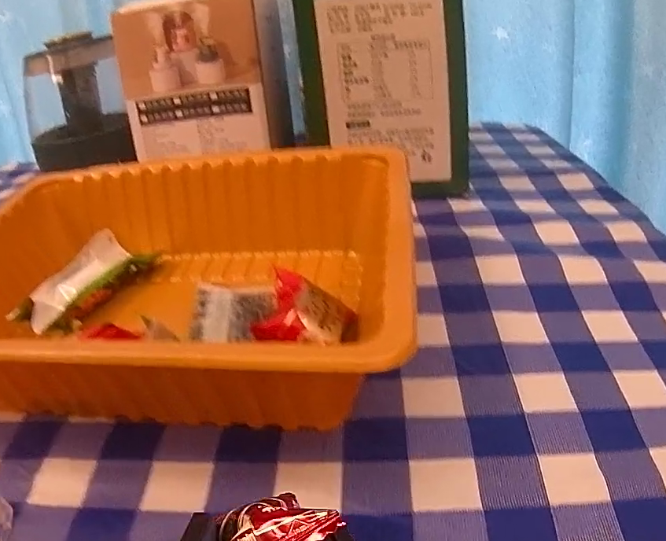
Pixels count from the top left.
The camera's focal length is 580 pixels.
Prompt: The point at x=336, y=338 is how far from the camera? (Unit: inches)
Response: The depth is 11.3 inches.

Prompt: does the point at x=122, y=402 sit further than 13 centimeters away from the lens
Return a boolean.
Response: True

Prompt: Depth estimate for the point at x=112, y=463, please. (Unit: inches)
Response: It's roughly 9.6 inches from the lens.

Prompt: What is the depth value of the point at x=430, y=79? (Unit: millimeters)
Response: 435 millimeters, roughly.

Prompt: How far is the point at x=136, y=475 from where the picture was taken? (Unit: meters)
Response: 0.237 meters from the camera.

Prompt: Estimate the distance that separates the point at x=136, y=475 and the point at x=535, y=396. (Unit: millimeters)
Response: My estimate is 190 millimeters.

